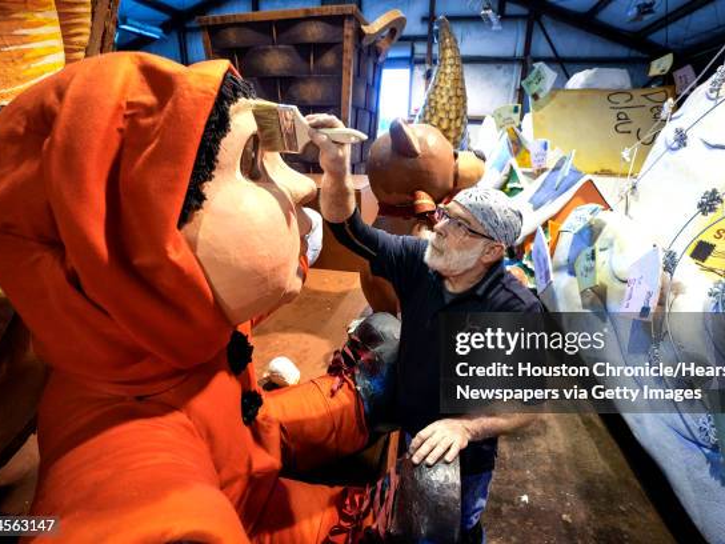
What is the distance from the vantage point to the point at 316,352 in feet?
4.30

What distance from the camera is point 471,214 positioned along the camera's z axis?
3.07ft

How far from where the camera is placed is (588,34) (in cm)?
618

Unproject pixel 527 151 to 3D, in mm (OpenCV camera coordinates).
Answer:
(1000, -732, 2380)

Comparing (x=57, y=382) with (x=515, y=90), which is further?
(x=515, y=90)

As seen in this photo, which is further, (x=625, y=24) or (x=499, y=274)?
(x=625, y=24)

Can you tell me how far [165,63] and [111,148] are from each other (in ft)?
0.41

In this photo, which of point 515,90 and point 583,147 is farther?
point 515,90

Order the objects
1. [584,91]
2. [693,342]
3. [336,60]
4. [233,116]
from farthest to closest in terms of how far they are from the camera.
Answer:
[584,91], [336,60], [693,342], [233,116]

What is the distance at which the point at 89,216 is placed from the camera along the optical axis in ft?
1.33

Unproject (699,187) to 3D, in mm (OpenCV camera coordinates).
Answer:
(984, -247, 1141)

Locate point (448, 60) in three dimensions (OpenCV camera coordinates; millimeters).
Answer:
(504, -1238, 2303)

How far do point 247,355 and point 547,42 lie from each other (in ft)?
24.7

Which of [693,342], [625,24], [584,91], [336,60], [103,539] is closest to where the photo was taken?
[103,539]

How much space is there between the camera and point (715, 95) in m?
1.30

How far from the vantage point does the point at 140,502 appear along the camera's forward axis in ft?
1.31

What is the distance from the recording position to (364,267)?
1.37m

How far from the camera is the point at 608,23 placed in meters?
5.91

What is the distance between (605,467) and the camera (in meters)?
1.39

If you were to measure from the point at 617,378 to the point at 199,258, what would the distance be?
52.1 inches

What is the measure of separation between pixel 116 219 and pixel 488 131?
11.6ft

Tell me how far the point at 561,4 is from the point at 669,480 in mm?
7112

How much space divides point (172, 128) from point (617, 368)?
1.39 metres
